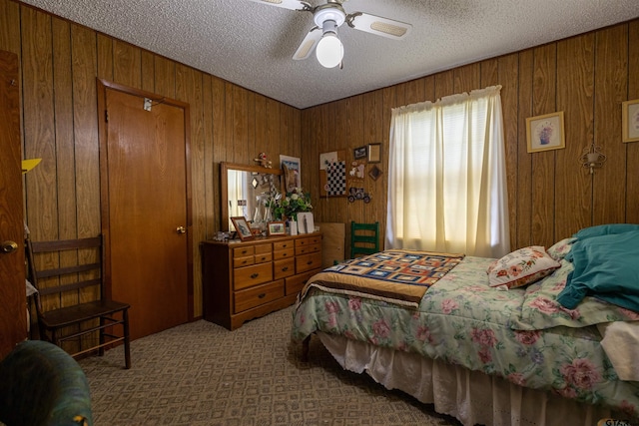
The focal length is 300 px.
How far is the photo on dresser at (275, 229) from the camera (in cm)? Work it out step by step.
Opposite edges: (267, 228), (285, 228)
Actual size ≈ 22.2 cm
Size in the image = 285 - 267 = 18 px
Depth = focal length × actual size / size in the image = 300 × 22.2 / 18 = 370.0 cm
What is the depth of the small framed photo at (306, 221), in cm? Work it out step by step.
Opposite edges: (304, 212), (304, 233)
Actual size ≈ 28.1 cm
Size in the image = 233 - 212 = 21 px
Depth = focal length × actual size / size in the image = 300 × 28.1 / 21 = 401.4 cm
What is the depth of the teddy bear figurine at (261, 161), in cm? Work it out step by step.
Opposite edges: (258, 153), (270, 168)
Actual size ≈ 24.5 cm
Size in the image = √((270 - 258)² + (168 - 153)²) = 19 px
Depth = focal length × actual size / size in the image = 300 × 24.5 / 19 = 386.8 cm
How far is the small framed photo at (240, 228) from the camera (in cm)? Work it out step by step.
Opposite edges: (237, 216), (247, 240)
Actual size ≈ 28.1 cm
Size in the image = √((247 - 237)² + (240 - 216)²) = 26 px
Depth = focal length × actual size / size in the image = 300 × 28.1 / 26 = 324.2 cm
